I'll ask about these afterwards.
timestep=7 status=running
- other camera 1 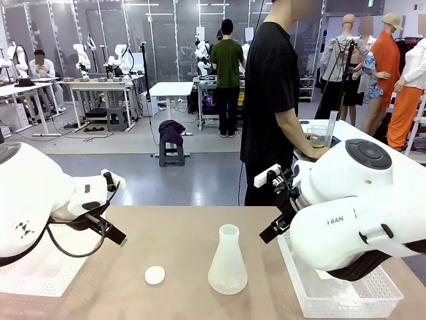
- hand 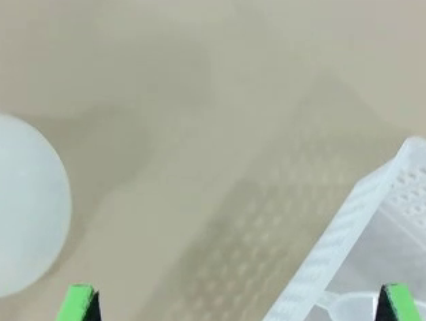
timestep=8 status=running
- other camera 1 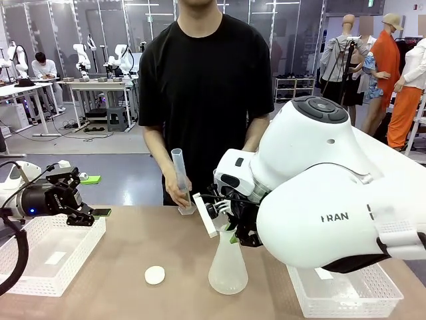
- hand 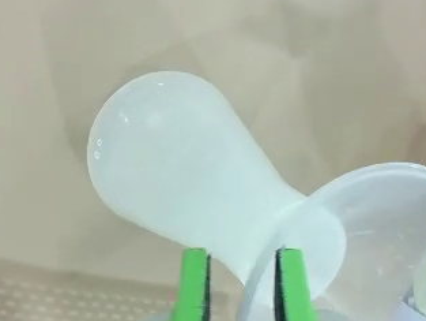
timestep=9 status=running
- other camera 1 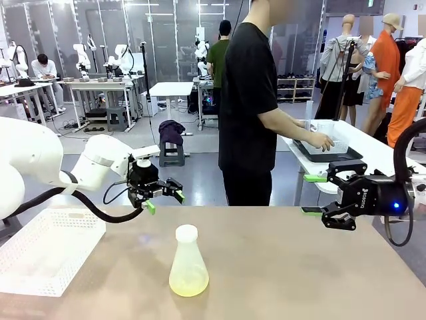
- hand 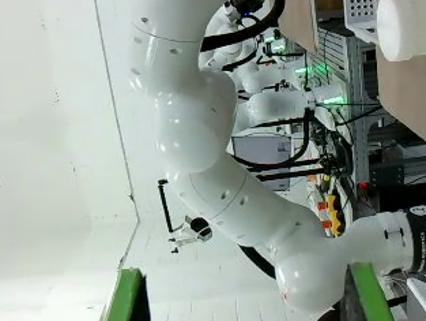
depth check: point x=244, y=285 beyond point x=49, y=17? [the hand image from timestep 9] no
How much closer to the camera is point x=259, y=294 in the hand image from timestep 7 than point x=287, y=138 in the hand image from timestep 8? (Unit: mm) 91 mm
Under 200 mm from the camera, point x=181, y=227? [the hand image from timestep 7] no
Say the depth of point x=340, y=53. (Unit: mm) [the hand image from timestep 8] 379 mm
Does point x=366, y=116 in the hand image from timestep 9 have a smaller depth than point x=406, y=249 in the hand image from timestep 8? no
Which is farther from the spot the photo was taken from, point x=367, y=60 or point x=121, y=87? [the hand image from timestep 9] point x=121, y=87
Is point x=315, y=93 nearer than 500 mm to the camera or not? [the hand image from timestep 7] yes
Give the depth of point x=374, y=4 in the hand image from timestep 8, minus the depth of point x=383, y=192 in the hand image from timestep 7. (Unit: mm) 142 mm
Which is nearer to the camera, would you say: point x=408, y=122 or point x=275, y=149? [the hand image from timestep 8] point x=275, y=149
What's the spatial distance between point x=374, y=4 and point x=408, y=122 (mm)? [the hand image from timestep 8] 121 mm
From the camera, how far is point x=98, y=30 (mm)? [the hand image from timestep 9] 4416 mm
